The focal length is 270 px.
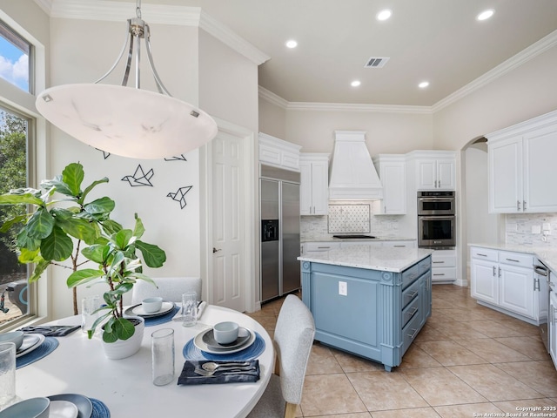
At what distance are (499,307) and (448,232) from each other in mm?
1504

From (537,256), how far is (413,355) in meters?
1.65

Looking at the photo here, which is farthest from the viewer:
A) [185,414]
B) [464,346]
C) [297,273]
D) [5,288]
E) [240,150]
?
[297,273]

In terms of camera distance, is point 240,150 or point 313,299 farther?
point 240,150

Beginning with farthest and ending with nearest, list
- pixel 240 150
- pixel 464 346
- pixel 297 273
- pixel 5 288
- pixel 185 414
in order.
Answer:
1. pixel 297 273
2. pixel 240 150
3. pixel 464 346
4. pixel 5 288
5. pixel 185 414

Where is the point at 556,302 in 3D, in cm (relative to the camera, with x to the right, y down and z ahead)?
(204, 69, 198)

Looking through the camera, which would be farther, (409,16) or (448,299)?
(448,299)

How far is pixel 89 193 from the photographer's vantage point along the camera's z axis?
8.58 ft

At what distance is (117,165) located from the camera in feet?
8.77

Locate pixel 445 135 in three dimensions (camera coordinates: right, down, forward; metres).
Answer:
(3.19, -1.41, 5.16)

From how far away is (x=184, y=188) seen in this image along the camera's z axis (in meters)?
2.81

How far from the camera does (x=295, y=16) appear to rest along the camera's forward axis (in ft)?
9.61

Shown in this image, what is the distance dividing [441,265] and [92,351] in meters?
5.16

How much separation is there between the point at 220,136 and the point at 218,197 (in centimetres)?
74

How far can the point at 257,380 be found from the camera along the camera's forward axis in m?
0.98

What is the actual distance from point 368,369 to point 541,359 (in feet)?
5.24

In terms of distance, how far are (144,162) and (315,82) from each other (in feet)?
10.0

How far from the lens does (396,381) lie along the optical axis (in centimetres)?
214

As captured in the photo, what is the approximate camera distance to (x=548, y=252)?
297 centimetres

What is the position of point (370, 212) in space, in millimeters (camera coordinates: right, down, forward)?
(1827, 61, 5371)

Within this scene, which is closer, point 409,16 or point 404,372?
point 404,372

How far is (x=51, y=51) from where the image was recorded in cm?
260

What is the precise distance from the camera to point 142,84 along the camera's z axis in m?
2.71
